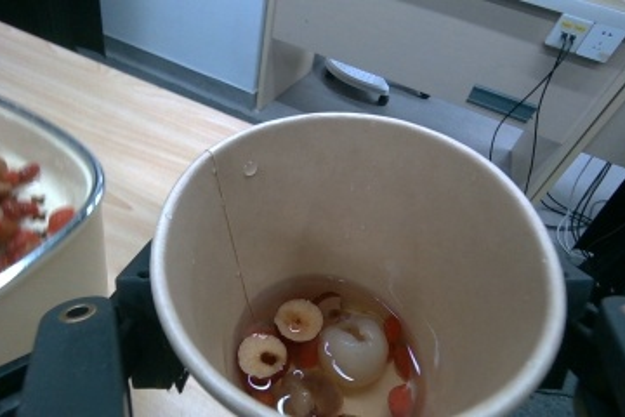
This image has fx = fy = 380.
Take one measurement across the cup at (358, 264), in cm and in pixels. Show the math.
Real span ≈ 7.3 cm
Edges: (151, 264), (559, 264)
Span in pixels = 559 − 151 = 408 px
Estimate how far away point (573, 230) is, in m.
1.462
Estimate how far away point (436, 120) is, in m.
1.929
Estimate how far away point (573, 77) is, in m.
1.149
